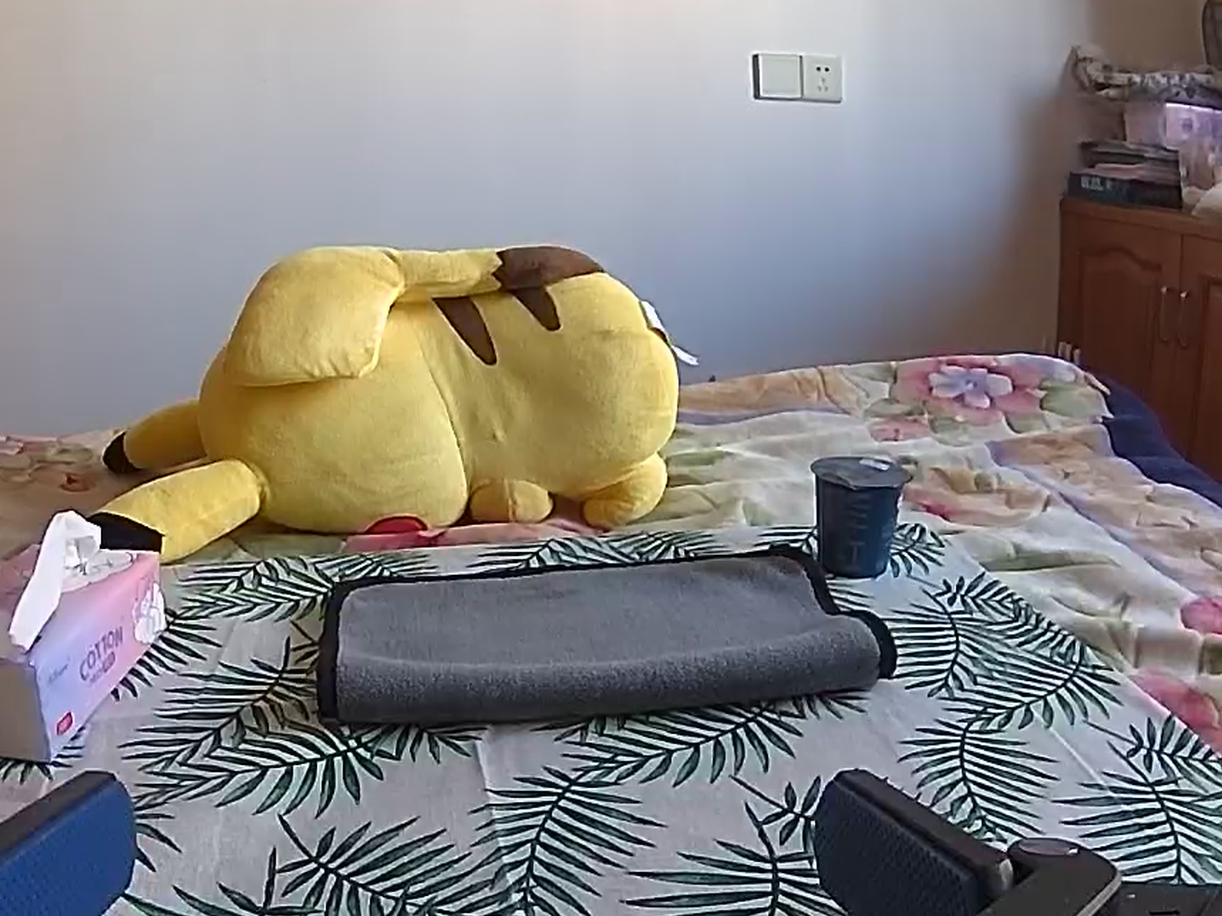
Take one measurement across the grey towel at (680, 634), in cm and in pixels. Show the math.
Actual size ≈ 29.1 cm
Opposite edges: (322, 660), (880, 621)
Size in the image = √((880 - 322)² + (660 - 621)²) = 559 px
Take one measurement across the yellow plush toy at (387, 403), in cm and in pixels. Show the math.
Actual size ≈ 21.3 cm
Opposite edges: (377, 249), (396, 516)
Size in the image = √((396 - 377)² + (516 - 249)²) = 268 px
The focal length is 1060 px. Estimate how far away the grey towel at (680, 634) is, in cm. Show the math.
Depth = focal length × actual size / size in the image = 1060 × 29.1 / 559 = 55.2 cm
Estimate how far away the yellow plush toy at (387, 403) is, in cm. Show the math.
Depth = focal length × actual size / size in the image = 1060 × 21.3 / 268 = 84.2 cm
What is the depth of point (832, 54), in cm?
171.7
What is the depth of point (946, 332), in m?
1.91
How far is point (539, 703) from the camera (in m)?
0.51
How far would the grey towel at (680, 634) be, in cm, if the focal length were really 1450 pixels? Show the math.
Depth = focal length × actual size / size in the image = 1450 × 29.1 / 559 = 75.5 cm
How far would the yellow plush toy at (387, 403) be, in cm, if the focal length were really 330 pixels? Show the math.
Depth = focal length × actual size / size in the image = 330 × 21.3 / 268 = 26.2 cm
